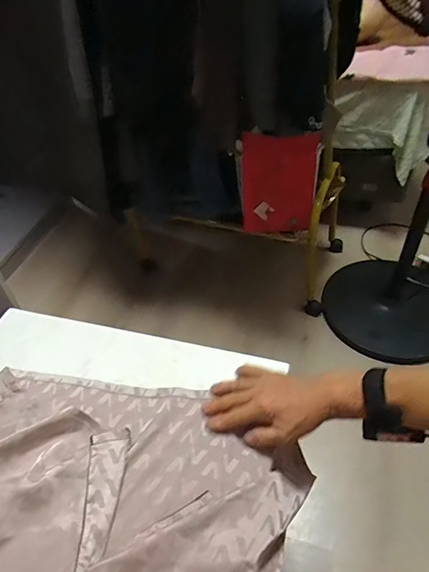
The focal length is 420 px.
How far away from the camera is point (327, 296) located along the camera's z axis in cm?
123.6

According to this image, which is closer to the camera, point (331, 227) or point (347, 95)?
point (347, 95)

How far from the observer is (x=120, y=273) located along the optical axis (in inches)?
55.78

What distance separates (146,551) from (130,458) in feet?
0.362

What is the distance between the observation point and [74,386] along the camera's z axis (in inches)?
23.89

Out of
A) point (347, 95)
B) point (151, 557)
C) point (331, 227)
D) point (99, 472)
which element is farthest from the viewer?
point (331, 227)

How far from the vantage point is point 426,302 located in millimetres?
1127

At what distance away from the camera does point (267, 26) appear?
72.1cm

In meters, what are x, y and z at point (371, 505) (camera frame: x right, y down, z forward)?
(0.319, 0.447, 0.856)

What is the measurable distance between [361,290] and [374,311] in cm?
7.7

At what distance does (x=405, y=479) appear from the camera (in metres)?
0.905

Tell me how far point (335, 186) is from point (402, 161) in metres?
0.213

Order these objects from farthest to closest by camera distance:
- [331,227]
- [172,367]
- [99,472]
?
[331,227], [172,367], [99,472]

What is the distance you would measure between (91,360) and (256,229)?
0.624 m

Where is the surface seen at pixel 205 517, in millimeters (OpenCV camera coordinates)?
(-10, 261, 473)

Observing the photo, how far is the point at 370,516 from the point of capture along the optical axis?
844mm

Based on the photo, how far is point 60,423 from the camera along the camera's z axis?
55.5 centimetres

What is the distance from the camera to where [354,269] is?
122.7cm

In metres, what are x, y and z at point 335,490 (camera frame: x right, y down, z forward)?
(0.254, 0.428, 0.880)

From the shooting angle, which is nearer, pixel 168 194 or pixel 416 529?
pixel 416 529

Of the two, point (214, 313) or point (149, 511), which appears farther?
point (214, 313)

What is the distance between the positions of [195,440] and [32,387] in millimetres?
255

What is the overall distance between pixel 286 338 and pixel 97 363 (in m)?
0.718
